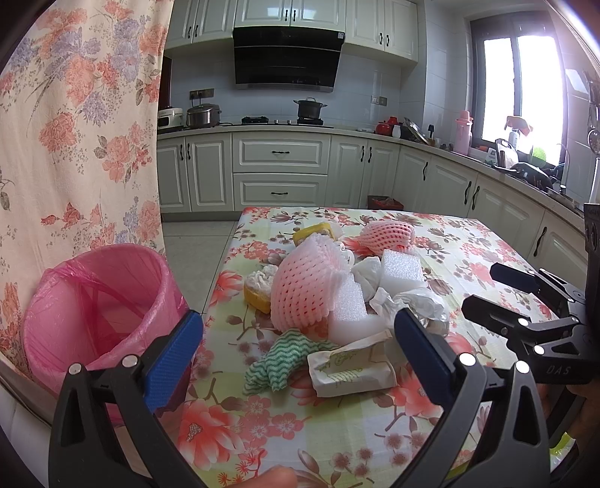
The camera sees the floral table located at (x=337, y=442) at a depth of 15.3 centimeters.
The camera sees the green-striped rag located at (x=281, y=356) at a depth of 20.5 centimeters.
The camera sees the paper carton located at (x=348, y=369) at a depth of 19.8 centimeters.
The camera sees the point at (x=251, y=113) at a depth of 187.4 centimeters.
The camera sees the point at (x=387, y=125) at a depth of 165.6 centimeters.
